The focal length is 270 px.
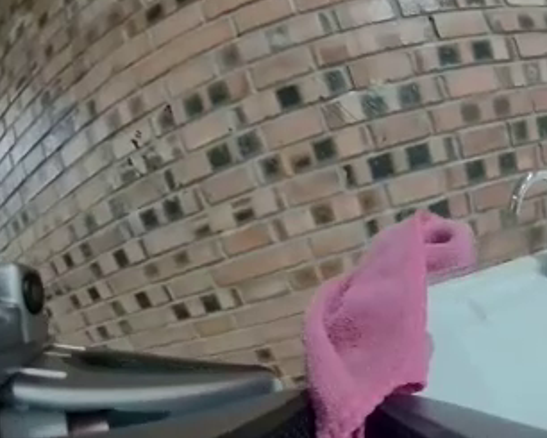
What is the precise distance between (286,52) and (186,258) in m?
0.474

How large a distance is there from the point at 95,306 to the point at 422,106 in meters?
0.965

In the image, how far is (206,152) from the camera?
0.561 metres

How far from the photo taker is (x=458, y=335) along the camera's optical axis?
0.392 meters

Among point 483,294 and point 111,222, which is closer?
point 483,294

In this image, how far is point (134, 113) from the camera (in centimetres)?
57.7

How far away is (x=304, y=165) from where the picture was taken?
52.4cm

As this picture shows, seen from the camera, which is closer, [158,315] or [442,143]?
[442,143]

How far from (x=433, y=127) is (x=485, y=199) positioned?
7.38 inches

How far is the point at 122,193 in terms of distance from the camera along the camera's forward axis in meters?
0.627

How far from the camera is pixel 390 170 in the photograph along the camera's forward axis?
0.488 metres

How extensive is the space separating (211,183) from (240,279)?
0.217 m

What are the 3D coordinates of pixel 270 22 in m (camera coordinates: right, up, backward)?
(-0.022, 0.376, -0.480)

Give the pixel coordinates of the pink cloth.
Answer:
(370, 329)

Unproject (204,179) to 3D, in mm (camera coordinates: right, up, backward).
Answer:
(-142, 82, -575)

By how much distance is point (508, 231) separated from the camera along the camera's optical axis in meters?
0.446

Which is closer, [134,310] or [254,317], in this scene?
[254,317]

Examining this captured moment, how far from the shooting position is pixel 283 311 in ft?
1.981
